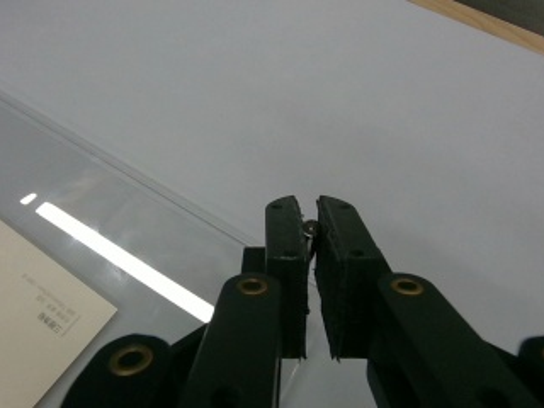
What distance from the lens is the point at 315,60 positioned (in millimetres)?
232

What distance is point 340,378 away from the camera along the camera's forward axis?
14.1 cm

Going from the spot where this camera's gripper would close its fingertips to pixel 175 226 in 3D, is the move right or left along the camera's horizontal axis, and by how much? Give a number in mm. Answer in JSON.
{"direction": "left", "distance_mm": 53}

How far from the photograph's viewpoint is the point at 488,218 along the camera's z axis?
184mm

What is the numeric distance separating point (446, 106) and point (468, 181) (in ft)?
0.18

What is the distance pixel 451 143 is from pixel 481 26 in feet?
0.47

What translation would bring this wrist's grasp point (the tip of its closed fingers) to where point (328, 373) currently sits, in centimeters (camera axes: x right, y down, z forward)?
(1.2, 5.9, 3.0)

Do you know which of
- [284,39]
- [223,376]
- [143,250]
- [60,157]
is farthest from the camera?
[284,39]

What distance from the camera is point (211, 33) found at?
23.7cm

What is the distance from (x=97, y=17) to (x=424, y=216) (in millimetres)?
232

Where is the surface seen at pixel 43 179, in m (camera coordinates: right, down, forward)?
(-0.108, -0.012, 0.175)

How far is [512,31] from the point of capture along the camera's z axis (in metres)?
0.30

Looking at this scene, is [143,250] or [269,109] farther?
[269,109]

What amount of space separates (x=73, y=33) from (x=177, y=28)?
63 millimetres

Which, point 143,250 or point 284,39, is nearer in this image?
point 143,250

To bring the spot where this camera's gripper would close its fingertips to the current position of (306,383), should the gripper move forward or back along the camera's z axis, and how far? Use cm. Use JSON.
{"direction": "forward", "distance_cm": 2.7}

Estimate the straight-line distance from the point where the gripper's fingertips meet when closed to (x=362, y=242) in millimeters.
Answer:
32

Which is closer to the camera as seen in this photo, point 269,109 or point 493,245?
point 493,245

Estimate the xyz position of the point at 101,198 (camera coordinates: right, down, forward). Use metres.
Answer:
(-0.080, -0.003, 0.173)

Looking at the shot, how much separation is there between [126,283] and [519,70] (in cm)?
27.3

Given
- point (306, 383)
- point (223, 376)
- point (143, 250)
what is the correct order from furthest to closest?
point (143, 250)
point (306, 383)
point (223, 376)

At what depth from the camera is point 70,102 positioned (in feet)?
0.66

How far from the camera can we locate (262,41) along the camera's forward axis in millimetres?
237

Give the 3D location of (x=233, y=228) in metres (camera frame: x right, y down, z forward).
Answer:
(-0.017, 0.011, 0.170)

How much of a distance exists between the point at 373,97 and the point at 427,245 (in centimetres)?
9.6

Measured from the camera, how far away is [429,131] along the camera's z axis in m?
0.21

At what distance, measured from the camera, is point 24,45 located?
219mm
